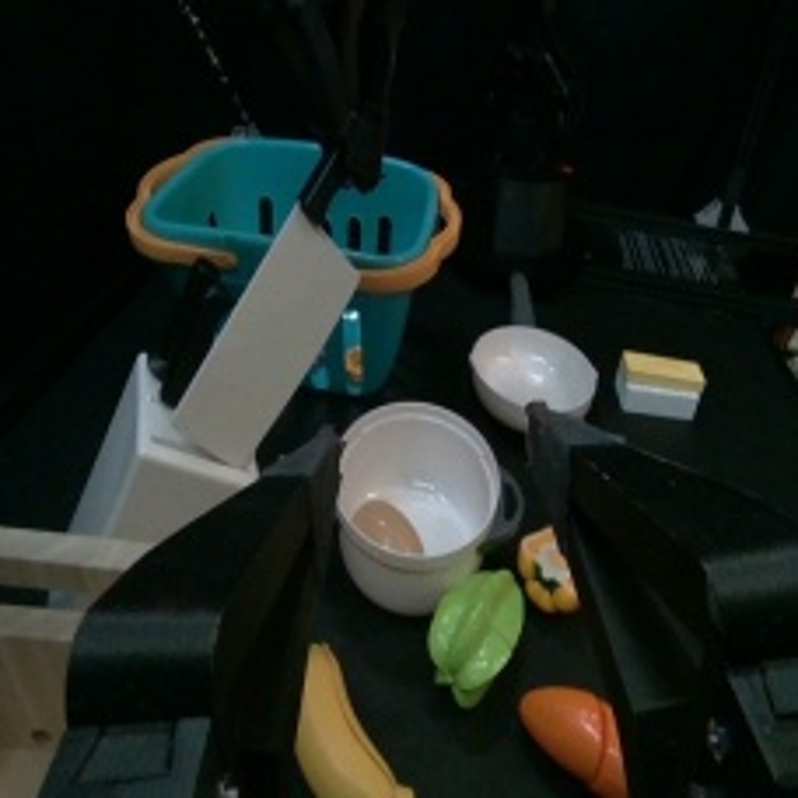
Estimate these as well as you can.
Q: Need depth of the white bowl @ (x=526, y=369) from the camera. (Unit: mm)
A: 579 mm.
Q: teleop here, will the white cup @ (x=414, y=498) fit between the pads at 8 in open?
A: Yes.
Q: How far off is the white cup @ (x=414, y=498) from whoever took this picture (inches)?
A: 17.7 in.
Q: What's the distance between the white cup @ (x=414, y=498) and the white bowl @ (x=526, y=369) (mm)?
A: 190 mm.
